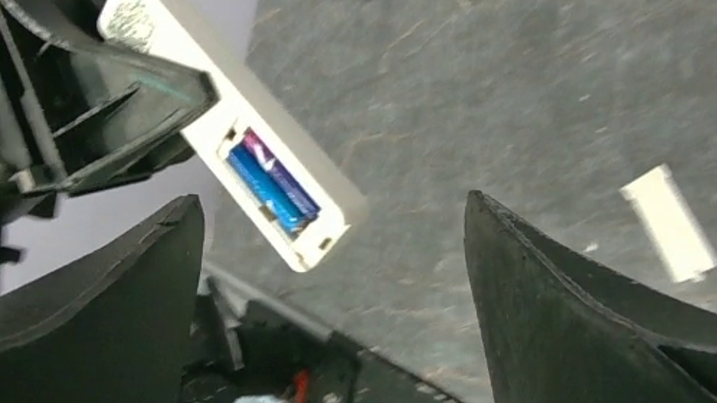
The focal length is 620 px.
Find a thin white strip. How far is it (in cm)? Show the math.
Location: (652, 193)
Opposite edges: (642, 177), (701, 277)
Size in the image = √((701 − 642)² + (277 − 177)²) = 116 px
True size ≈ 6.3 cm
Distance from the camera = focal length × true size / size in the image = 620 × 6.3 / 116 = 33.7 cm
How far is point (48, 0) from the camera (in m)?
0.29
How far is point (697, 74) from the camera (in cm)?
35.1
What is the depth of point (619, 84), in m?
0.39
